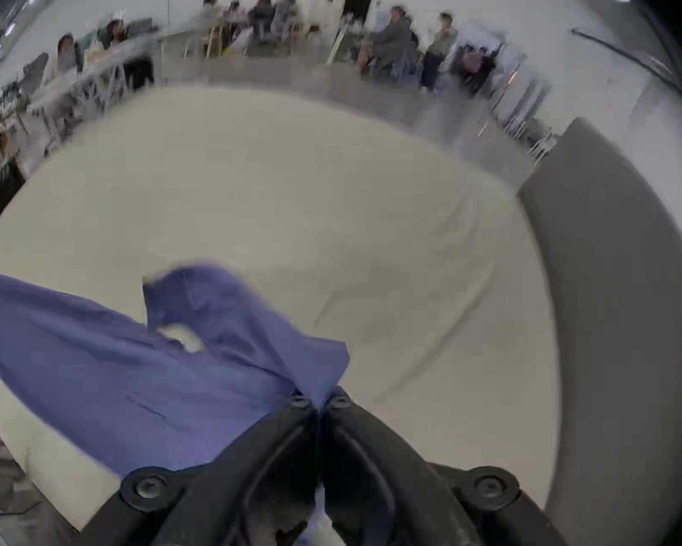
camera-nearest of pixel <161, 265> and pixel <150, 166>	pixel <161, 265>
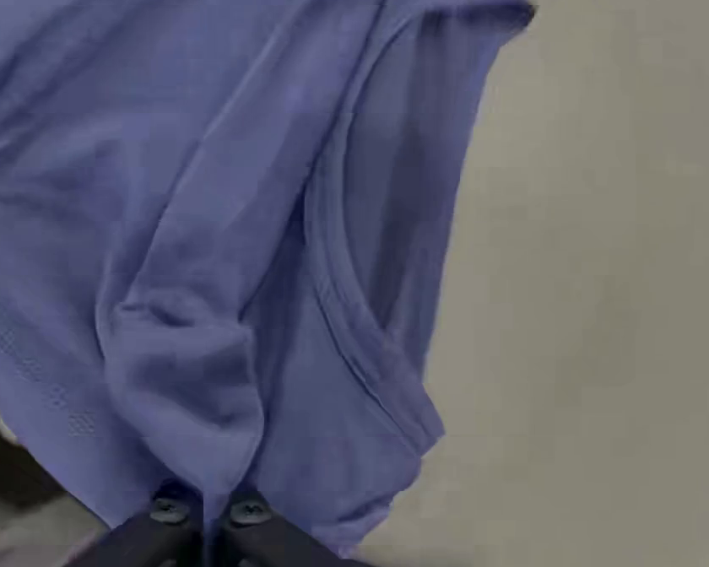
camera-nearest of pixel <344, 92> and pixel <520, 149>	pixel <344, 92>
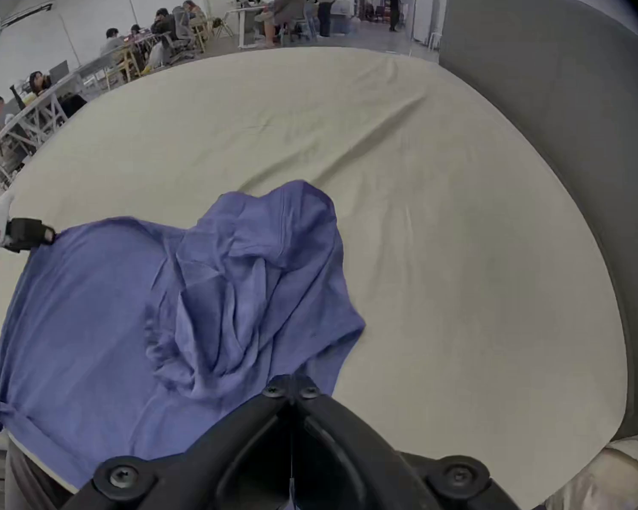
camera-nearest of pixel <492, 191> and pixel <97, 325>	pixel <97, 325>
